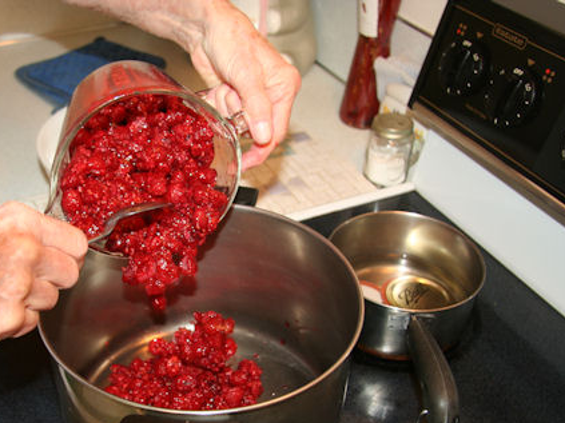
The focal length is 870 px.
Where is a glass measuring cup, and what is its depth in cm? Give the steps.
Location: (131, 87)
Edge pixels: (67, 114), (243, 132)
Apparent size = sqrt((243 - 67)^2 + (132 - 114)^2) = 177 px
Real size ≈ 13.2 cm
Depth = focal length * real size / apparent size = 870 * 13.2 / 177 = 64.9 cm
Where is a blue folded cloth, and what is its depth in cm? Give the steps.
Location: (76, 68)
Edge pixels: (26, 84), (163, 59)
Apparent size = sqrt((163 - 26)^2 + (84 - 59)^2) = 139 px
Real size ≈ 17.4 cm
Depth = focal length * real size / apparent size = 870 * 17.4 / 139 = 108.9 cm
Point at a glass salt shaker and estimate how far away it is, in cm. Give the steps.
Location: (389, 148)
Edge pixels: (382, 186), (396, 114)
Apparent size = sqrt((396 - 382)^2 + (186 - 114)^2) = 73 px
Real size ≈ 7.6 cm
Depth = focal length * real size / apparent size = 870 * 7.6 / 73 = 90.6 cm
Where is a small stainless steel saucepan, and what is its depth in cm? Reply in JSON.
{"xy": [416, 299], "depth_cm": 78.3}
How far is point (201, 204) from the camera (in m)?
0.67
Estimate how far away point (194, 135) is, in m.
0.67
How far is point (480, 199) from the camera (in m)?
0.81
